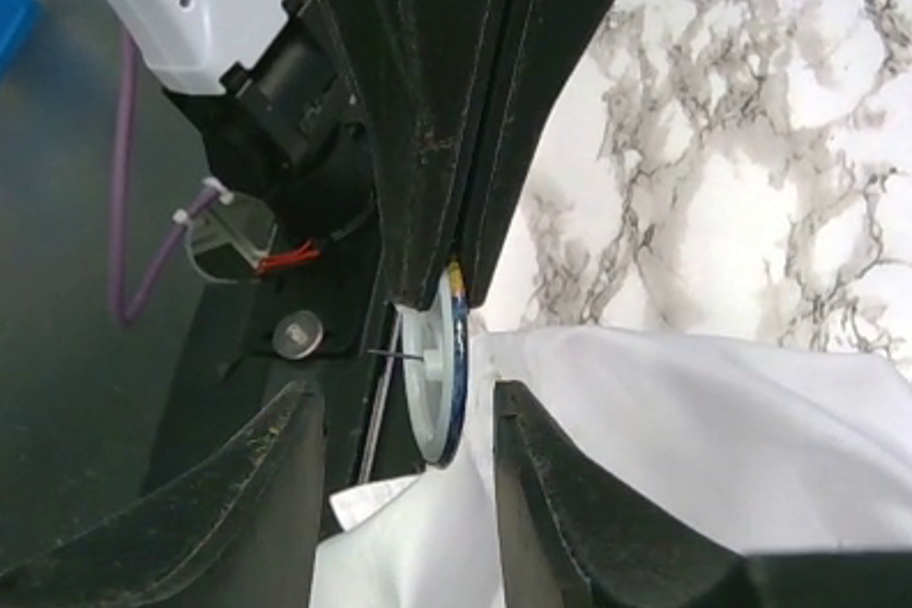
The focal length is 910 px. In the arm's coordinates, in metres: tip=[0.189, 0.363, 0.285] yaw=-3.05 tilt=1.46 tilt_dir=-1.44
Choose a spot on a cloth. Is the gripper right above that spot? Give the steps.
Cloth: pixel (777, 450)
Where the gripper would land: (406, 403)
Gap right in the picture: about 0.067 m
Gap up in the picture: about 0.046 m, after correcting for the viewing angle (in raw pixels, the point is below the landing spot)
Picture right, in the arm's axes = (cos(yaw), sin(yaw)) = (cos(-3.05), sin(-3.05)) = (-0.996, -0.091)
Picture up, in the arm's axes = (-sin(yaw), cos(yaw)) = (0.091, -0.996)
Move = gap right * picture right + gap up * picture up = 0.067 * (-0.996, -0.091) + 0.046 * (0.091, -0.996) = (-0.063, -0.052) m
New position = tip + move = (0.189, 0.363) + (-0.063, -0.052) = (0.126, 0.311) m
Length of the move = sqrt((-0.063)^2 + (-0.052)^2) = 0.082 m
Lined up (within 0.02 m)? 0.082 >= 0.02, so no
